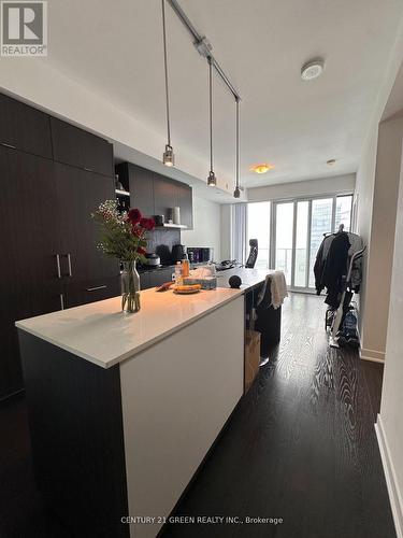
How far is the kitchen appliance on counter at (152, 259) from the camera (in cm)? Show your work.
Edge pixels: (145, 260), (160, 260)
True size ≈ 24.7 cm
Size in the image = 160 - 145 = 15 px
Focal length ≈ 230 px
Distance = focal length * true size / size in the image = 230 * 24.7 / 15 = 378.7 cm
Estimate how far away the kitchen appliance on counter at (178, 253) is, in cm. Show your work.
Edge pixels: (175, 244), (175, 263)
True size ≈ 36.4 cm
Size in the image = 263 - 244 = 19 px
Distance = focal length * true size / size in the image = 230 * 36.4 / 19 = 440.6 cm
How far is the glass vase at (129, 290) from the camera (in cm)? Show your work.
Edge pixels: (130, 261), (131, 313)
True size ≈ 30.1 cm
Size in the image = sqrt((131 - 130)^2 + (313 - 261)^2) = 52 px
Distance = focal length * true size / size in the image = 230 * 30.1 / 52 = 133.1 cm
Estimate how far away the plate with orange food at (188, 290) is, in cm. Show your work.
Edge pixels: (173, 290), (201, 289)
True size ≈ 21.8 cm
Size in the image = sqrt((201 - 173)^2 + (290 - 289)^2) = 28 px
Distance = focal length * true size / size in the image = 230 * 21.8 / 28 = 179.1 cm
